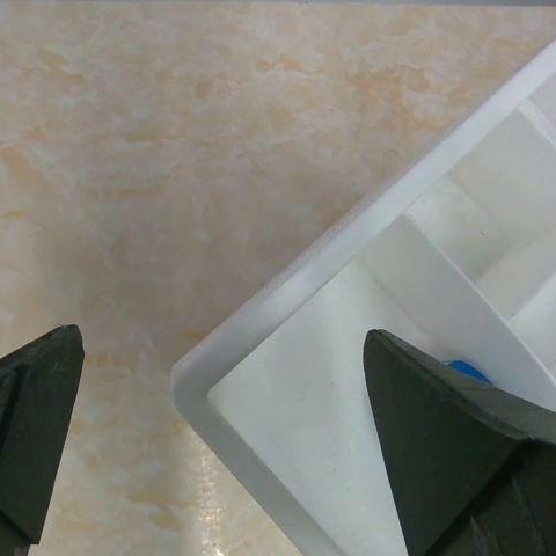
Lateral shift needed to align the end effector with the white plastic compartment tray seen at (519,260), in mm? right by 126
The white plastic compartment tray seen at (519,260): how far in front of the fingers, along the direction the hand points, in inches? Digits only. 2
